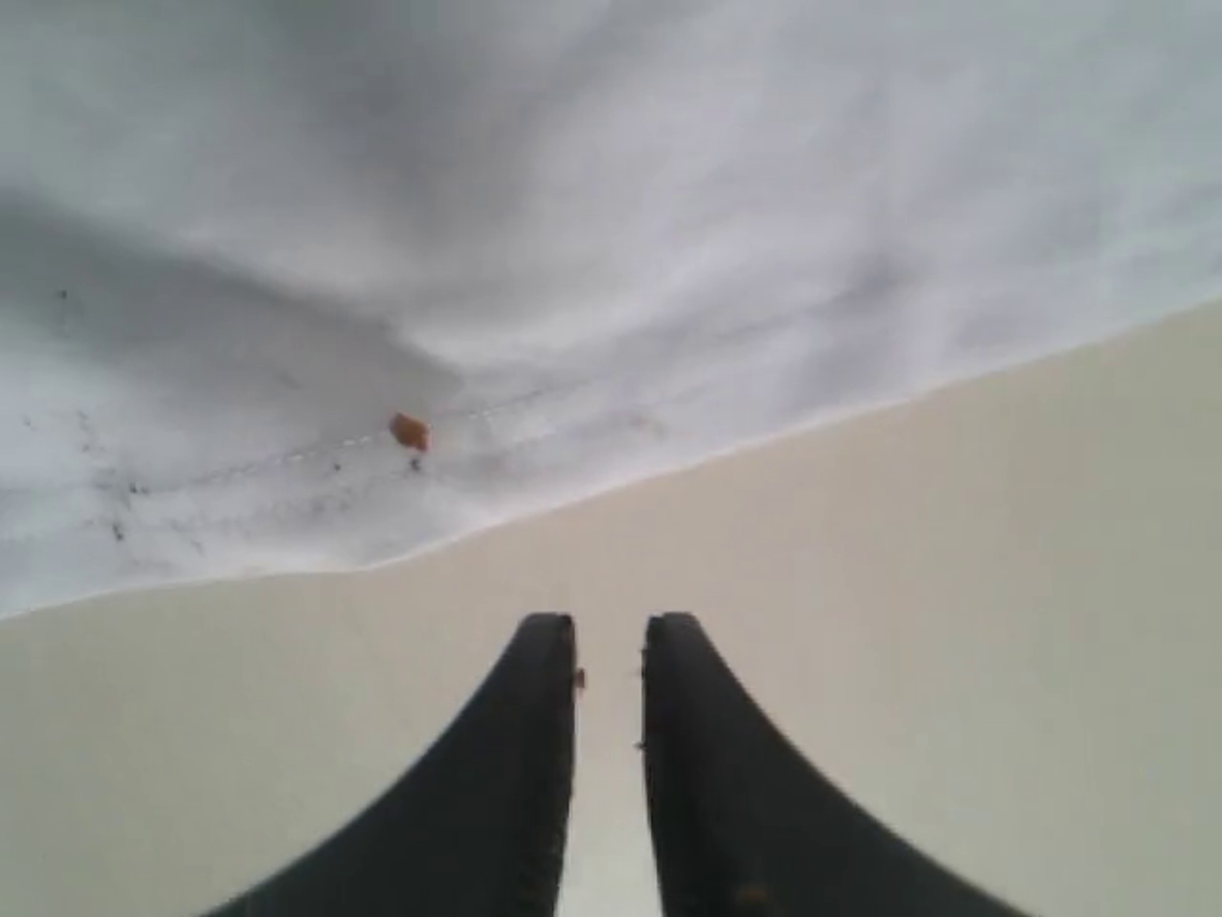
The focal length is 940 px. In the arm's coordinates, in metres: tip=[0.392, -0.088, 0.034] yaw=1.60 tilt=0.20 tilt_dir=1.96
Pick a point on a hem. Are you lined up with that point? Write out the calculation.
Hem: pixel (569, 467)
Where the gripper would land: (547, 509)
Error right in the image ≈ 0.004 m
Error up in the image ≈ 0.008 m
Image right, in the arm's axes = (cos(yaw), sin(yaw)) = (cos(1.60), sin(1.60)) = (-0.029, 1.000)
Image up, in the arm's axes = (-sin(yaw), cos(yaw)) = (-1.000, -0.029)
Move = error right × image right + error up × image up = 0.004 × (-0.029, 1.000) + 0.008 × (-1.000, -0.029) = (-0.008, 0.004) m
New position = tip + move = (0.392, -0.088) + (-0.008, 0.004) = (0.384, -0.084) m
Length of the move = √((-0.008)² + 0.004²) = 0.009 m
Lined up (within 0.02 m)? 0.009 < 0.02, so yes
